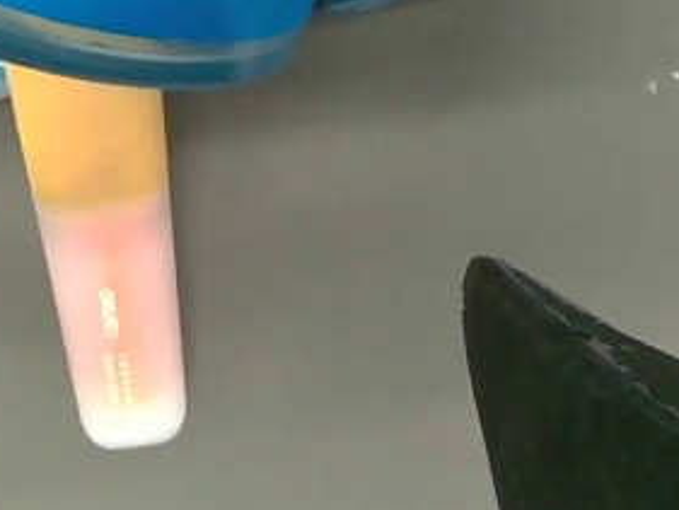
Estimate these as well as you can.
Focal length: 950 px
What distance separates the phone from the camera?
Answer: I can't spot any phone.
